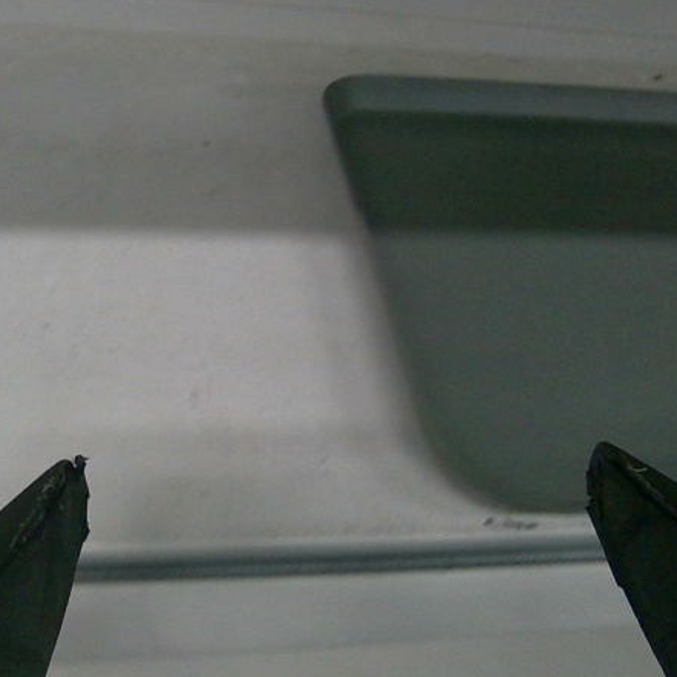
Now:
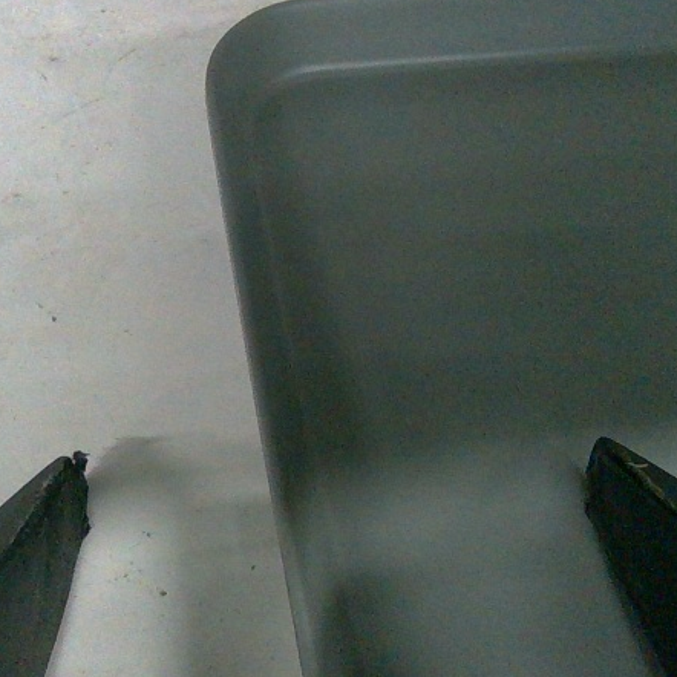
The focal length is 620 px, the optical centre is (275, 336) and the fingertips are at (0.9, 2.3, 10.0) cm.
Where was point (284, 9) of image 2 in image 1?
[358, 77]
